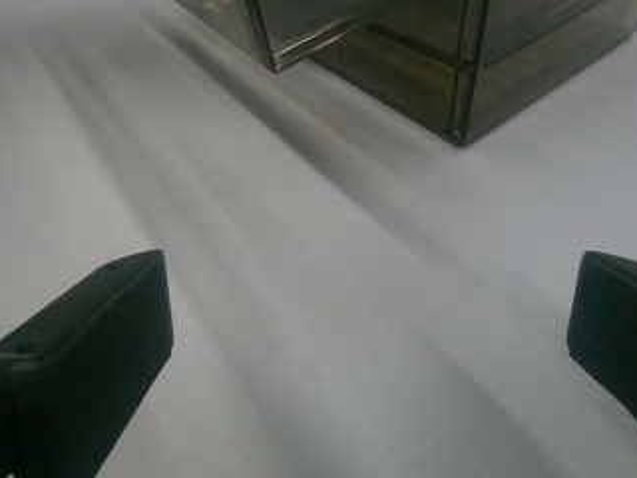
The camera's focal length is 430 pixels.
Operator: Is the spot at (572, 94) at less than 400 millimetres from the camera? Answer yes or no.
Robot: yes
Operator: Tell me: the spot at (476, 158) or the spot at (558, 281), which is nearer the camera?
Robot: spot at (558, 281)
Operator: Report the depth value at the spot at (146, 273). (in millimetres) Leave out the unit.
Robot: 77
Operator: How much more depth does the spot at (20, 257) have than the spot at (235, 371) (millimetres)? Leave out the unit.
Robot: 38
Operator: How far is it from the spot at (572, 94) over to the spot at (20, 257) (millimetres)? Leave out the unit.
Robot: 248
